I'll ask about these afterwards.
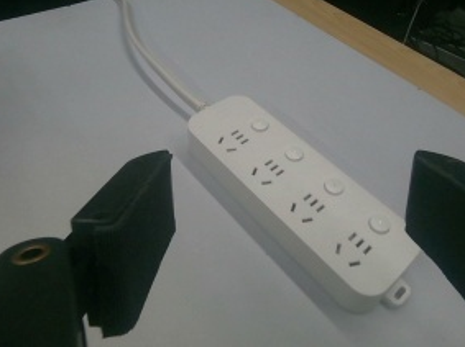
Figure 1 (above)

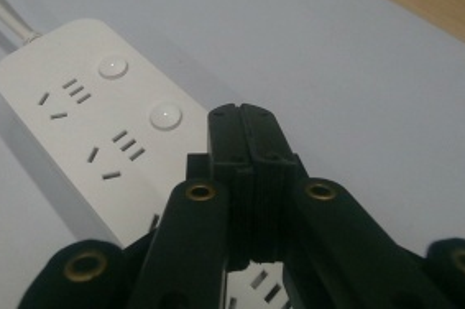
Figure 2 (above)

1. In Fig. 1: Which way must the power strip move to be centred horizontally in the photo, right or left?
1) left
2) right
1) left
